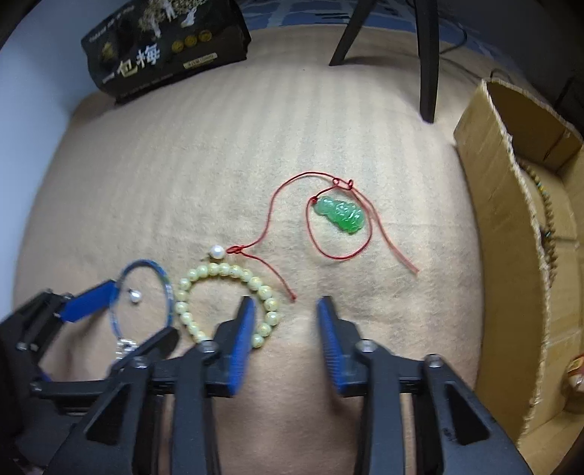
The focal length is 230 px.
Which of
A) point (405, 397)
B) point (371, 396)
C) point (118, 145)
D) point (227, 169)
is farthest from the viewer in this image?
point (118, 145)

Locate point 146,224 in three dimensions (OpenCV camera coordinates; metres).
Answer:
(-0.116, -0.011, 0.159)

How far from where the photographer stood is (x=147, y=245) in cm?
15.2

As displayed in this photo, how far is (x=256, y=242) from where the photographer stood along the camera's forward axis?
0.138 m

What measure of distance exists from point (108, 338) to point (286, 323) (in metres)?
0.151

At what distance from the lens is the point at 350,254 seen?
12.6cm

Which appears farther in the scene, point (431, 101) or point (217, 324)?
point (431, 101)

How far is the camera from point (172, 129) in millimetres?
194

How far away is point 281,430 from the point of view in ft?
0.320

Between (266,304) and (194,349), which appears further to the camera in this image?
(266,304)

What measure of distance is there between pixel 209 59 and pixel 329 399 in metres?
0.357

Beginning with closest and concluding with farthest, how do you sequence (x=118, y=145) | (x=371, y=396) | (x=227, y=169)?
1. (x=371, y=396)
2. (x=227, y=169)
3. (x=118, y=145)

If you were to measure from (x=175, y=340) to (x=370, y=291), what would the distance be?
12.0 centimetres

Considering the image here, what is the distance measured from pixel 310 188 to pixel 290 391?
0.122 meters

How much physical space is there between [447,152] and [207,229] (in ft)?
0.612

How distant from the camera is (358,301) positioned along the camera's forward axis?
11.7 centimetres

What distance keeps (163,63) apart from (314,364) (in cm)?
36.2

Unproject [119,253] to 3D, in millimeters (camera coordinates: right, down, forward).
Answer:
(-146, 13, 155)

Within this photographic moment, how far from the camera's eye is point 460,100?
0.158 metres

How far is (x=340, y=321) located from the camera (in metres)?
0.092

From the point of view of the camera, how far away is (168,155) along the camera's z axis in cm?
18.1

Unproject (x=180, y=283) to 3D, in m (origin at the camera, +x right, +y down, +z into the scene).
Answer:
(-0.071, 0.029, 0.134)
